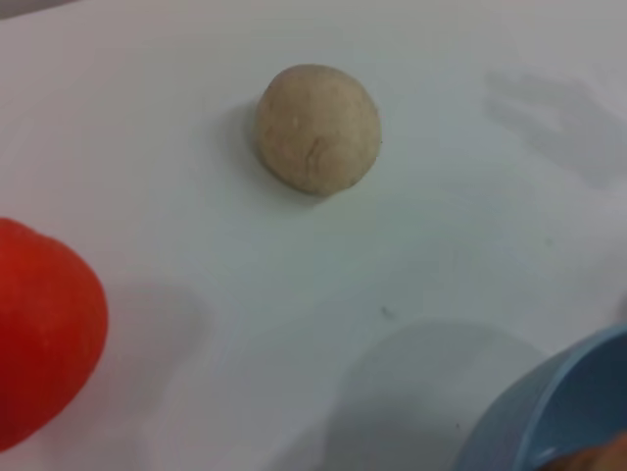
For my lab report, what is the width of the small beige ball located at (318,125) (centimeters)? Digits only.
5.9
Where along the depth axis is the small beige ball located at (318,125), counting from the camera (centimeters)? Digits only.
25.8
